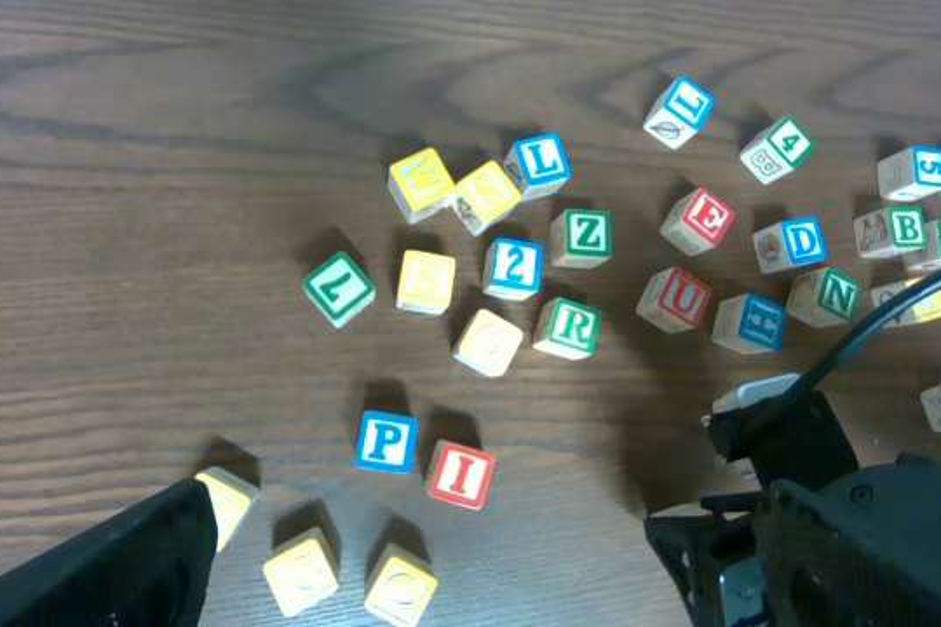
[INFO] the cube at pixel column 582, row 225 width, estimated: 37 mm
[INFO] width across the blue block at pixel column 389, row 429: 30 mm
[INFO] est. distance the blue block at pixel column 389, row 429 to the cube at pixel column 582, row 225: 169 mm
